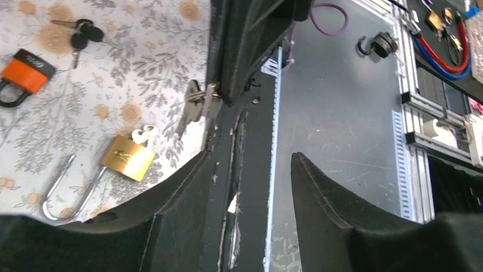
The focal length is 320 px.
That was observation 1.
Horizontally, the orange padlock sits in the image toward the left.
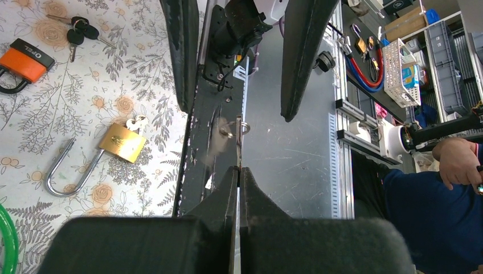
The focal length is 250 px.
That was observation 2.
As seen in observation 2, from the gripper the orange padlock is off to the left.
